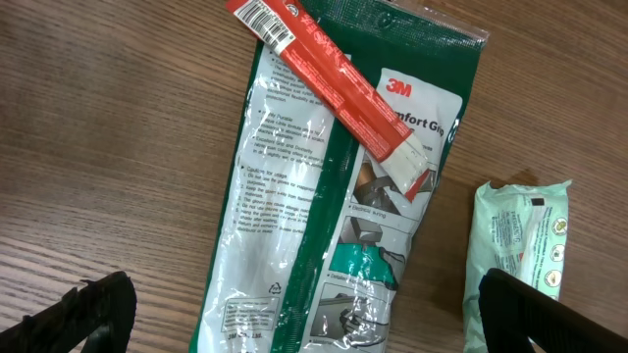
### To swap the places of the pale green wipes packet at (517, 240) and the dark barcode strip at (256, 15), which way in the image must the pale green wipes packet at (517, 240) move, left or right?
left

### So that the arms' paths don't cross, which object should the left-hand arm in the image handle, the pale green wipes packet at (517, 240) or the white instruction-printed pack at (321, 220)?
the white instruction-printed pack

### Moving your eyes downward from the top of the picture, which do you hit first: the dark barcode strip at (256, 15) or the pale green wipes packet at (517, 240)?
the dark barcode strip

